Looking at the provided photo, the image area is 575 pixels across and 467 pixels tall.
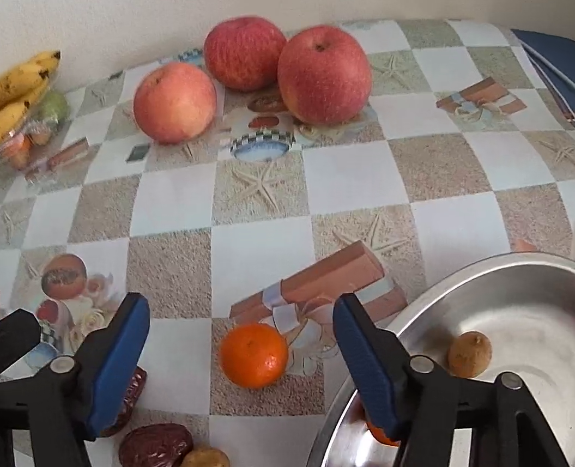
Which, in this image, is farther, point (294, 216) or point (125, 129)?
point (125, 129)

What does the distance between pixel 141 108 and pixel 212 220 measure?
11.3cm

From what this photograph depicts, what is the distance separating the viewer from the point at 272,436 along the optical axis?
161mm

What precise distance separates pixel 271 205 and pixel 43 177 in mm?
251

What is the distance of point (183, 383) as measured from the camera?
0.587ft

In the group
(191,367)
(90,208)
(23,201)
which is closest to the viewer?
(191,367)

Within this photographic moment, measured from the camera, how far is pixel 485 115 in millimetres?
245

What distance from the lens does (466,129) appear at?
23.4 centimetres

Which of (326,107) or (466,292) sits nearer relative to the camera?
(466,292)

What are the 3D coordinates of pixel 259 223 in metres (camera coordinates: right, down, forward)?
(-0.018, -0.007, 0.217)

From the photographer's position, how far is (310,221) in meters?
0.212

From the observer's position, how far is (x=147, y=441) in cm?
14.2

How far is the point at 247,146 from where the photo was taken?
25.5 centimetres

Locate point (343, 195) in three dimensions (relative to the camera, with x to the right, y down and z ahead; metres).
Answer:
(0.037, -0.024, 0.217)

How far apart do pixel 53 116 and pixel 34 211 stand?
12.4cm

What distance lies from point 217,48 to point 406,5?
234mm

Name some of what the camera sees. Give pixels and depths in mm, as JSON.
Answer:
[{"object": "steel bowl", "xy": [513, 274], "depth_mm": 156}, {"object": "loose orange", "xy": [254, 356], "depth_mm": 156}, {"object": "small brown fruit", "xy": [469, 353], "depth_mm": 149}]

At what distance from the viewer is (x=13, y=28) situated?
25.1 cm
